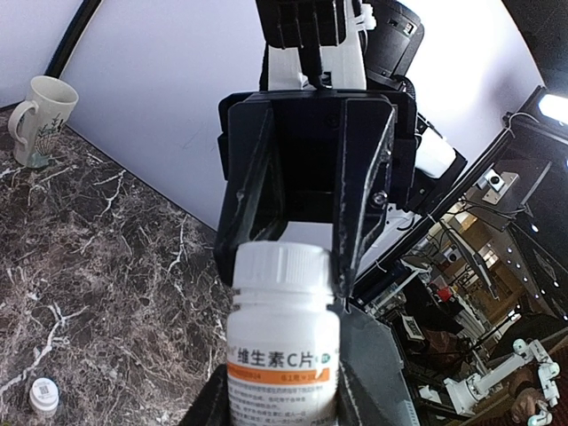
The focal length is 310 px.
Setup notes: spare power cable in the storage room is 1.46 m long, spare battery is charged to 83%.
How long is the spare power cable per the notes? 1.46 m
How far is the cream mug at pixel 36,120 beyond the point at 284,217 as seen from the camera? Round it. I'd say 0.20 m.
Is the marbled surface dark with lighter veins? Yes, dark with pale veins.
In terms of depth, which comes first from the camera: the point at 80,175 or the point at 269,159? The point at 269,159 is closest.
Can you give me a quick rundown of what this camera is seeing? A black gripper is in front of a white bottle with an orange band and Chinese text on its label, over a dark marbled surface. A light-coloured mug stands near the left edge and a small round white item lies at the lower left. On the right, the background is a cluttered room with robot hardware and a bright light.
